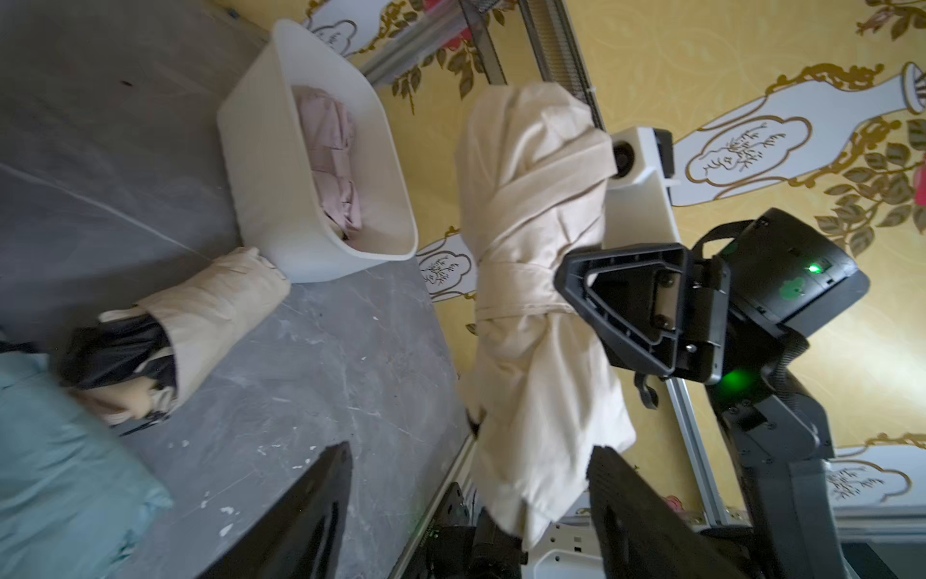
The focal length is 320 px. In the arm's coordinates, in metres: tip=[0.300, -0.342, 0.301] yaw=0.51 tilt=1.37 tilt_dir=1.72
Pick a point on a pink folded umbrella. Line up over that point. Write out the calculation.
Pink folded umbrella: pixel (333, 159)
Spot straight below the gripper: (103, 514)
Error right in the picture ≈ 0.019 m
Error up in the picture ≈ 0.343 m
Picture right, in the arm's axes = (cos(yaw), sin(yaw)) = (cos(0.51), sin(0.51)) = (0.873, 0.488)
Picture up, in the arm's axes = (-sin(yaw), cos(yaw)) = (-0.488, 0.873)
Move = error right · picture right + error up · picture up = 0.019 · (0.873, 0.488) + 0.343 · (-0.488, 0.873) = (-0.151, 0.309) m
Goal = tip + move = (0.300, -0.342) + (-0.151, 0.309) = (0.149, -0.033) m
Length of the move = √((-0.151)² + 0.309²) = 0.344 m
Lined up already (within 0.02 m)? 0.344 ≥ 0.02, so no
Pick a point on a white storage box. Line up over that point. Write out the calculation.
White storage box: pixel (261, 165)
Spot straight below the gripper: (103, 514)
Error right in the picture ≈ -0.036 m, after correcting for the viewing angle (in raw pixels, the point is right of the landing spot)
Error up in the picture ≈ 0.270 m
Picture right, in the arm's axes = (cos(yaw), sin(yaw)) = (cos(0.51), sin(0.51)) = (0.873, 0.488)
Picture up, in the arm's axes = (-sin(yaw), cos(yaw)) = (-0.488, 0.873)
Move = error right · picture right + error up · picture up = -0.036 · (0.873, 0.488) + 0.270 · (-0.488, 0.873) = (-0.163, 0.218) m
Goal = tip + move = (0.300, -0.342) + (-0.163, 0.218) = (0.137, -0.124) m
Length of the move = √((-0.163)² + 0.218²) = 0.272 m
Lined up already (within 0.02 m)? 0.272 ≥ 0.02, so no
